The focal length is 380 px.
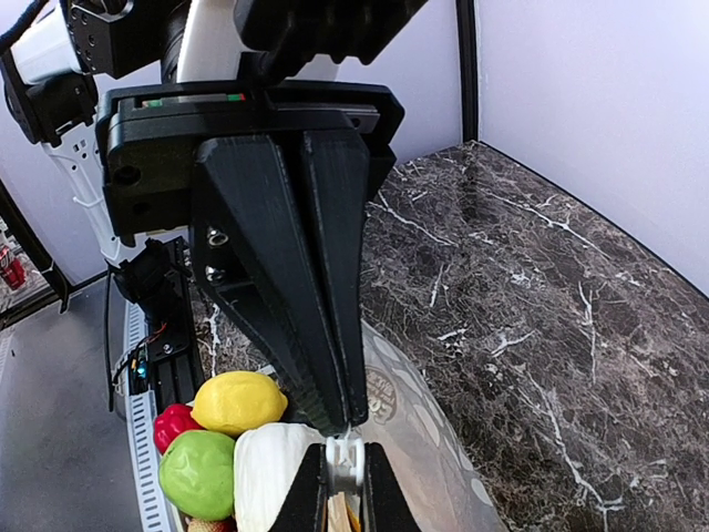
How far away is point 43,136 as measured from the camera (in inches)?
11.88

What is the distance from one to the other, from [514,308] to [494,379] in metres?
0.115

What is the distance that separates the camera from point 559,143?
24.88 inches

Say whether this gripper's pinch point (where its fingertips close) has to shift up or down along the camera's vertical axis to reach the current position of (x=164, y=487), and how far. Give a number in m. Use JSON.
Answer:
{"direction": "down", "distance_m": 0.120}

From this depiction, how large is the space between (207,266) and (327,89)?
7.0 cm

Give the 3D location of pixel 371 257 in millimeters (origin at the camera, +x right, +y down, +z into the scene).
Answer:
(43, -15, 598)

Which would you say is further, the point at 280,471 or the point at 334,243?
the point at 280,471

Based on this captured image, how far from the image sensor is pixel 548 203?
0.628m

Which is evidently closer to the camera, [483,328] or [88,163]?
[88,163]

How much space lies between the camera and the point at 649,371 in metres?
0.359

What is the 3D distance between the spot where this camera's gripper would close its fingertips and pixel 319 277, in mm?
50

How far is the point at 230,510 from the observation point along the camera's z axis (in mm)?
245

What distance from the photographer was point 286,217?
0.091m

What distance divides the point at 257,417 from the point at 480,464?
0.231 metres

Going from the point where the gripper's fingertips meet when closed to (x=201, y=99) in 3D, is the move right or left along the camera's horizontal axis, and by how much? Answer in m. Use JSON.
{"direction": "left", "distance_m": 0.040}

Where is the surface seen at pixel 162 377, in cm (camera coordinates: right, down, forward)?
(-25.8, 15.7, 48.2)

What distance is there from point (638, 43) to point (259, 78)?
620 mm

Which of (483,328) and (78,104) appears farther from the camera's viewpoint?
(483,328)

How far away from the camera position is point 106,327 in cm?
56.8

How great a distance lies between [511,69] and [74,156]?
0.785m

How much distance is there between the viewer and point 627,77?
0.432m

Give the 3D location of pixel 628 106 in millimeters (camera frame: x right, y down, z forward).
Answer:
(460, -258, 456)

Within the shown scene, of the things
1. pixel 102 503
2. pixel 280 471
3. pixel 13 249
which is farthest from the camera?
pixel 13 249

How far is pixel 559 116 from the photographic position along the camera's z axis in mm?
606

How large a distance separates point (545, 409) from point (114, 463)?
53.8 centimetres

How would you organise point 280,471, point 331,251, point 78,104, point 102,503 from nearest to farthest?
point 331,251 → point 280,471 → point 78,104 → point 102,503

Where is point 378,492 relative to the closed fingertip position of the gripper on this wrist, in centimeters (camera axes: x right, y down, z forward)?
(0.7, -0.5, -2.4)
